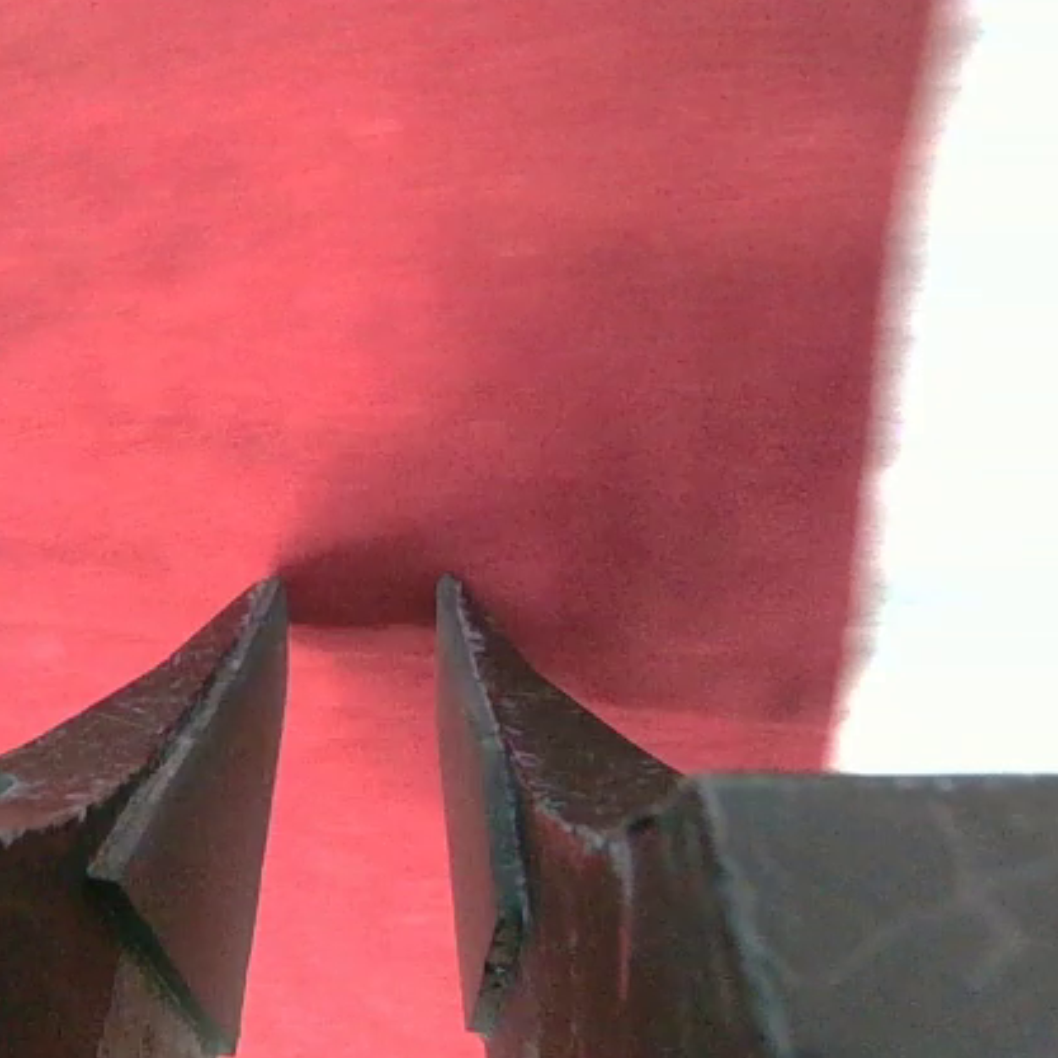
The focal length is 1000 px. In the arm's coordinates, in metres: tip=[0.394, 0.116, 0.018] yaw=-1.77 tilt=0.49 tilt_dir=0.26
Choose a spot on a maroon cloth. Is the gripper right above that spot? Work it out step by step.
Maroon cloth: pixel (72, 260)
Spot straight below the gripper: (365, 593)
Offset right in the image ≈ -0.041 m
Offset up in the image ≈ 0.050 m
Image right, in the arm's axes = (cos(yaw), sin(yaw)) = (cos(-1.77), sin(-1.77)) = (-0.198, -0.980)
Image up, in the arm's axes = (-sin(yaw), cos(yaw)) = (0.980, -0.198)
Move = offset right × image right + offset up × image up = -0.041 × (-0.198, -0.980) + 0.050 × (0.980, -0.198) = (0.057, 0.030) m
Goal = tip + move = (0.394, 0.116) + (0.057, 0.030) = (0.451, 0.146) m
Distance to move = √(0.057² + 0.030²) = 0.064 m
Lined up (within 0.02 m)? 0.064 ≥ 0.02, so no
